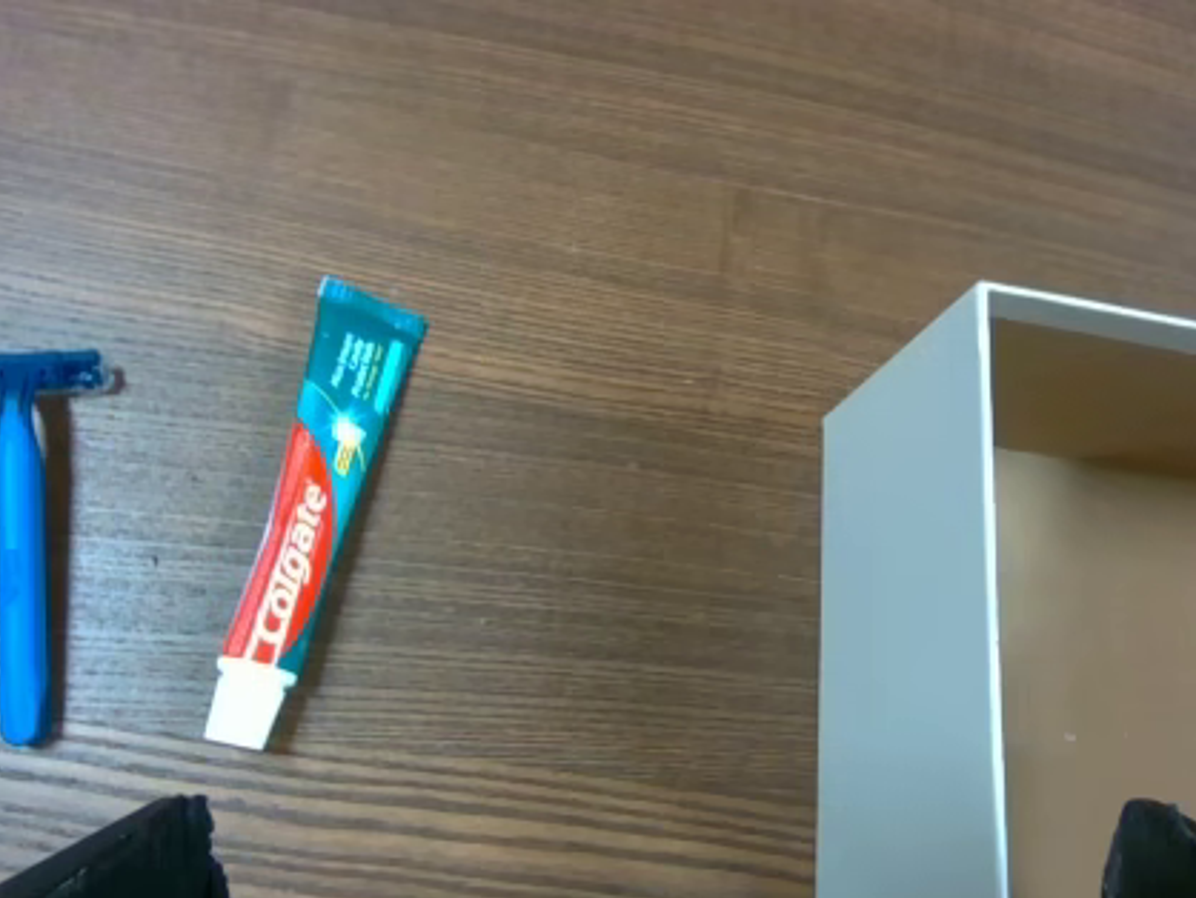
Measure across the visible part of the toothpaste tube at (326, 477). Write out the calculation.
Actual size ≈ 14.2 cm
Endpoints: (252, 747), (375, 301)
Size in the image = √((375 - 252)² + (747 - 301)²) = 463 px
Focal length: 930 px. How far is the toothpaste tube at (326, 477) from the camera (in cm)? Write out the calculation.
Distance = focal length · actual size / size in the image = 930 · 14.2 / 463 = 28.5 cm
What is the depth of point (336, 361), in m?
0.286
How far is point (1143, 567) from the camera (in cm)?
35.1
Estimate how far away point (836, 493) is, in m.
0.317
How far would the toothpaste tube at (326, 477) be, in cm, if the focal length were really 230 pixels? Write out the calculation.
Distance = focal length · actual size / size in the image = 230 · 14.2 / 463 = 7.1 cm
